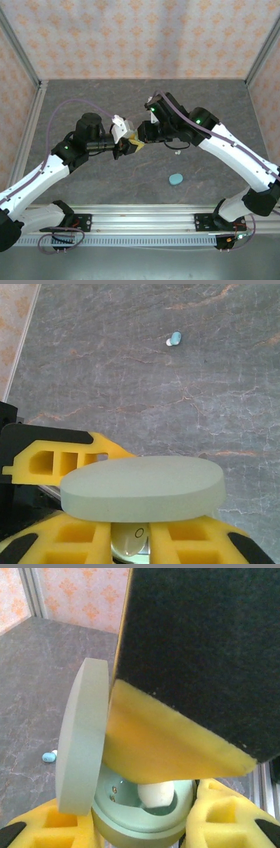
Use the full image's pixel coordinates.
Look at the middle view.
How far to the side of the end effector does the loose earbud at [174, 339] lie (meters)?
right: 0.07
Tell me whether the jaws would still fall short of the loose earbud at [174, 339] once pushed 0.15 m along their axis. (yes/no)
Yes.
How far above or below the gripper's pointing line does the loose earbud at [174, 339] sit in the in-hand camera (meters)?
up: 0.03
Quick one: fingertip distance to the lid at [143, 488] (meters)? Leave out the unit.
0.03
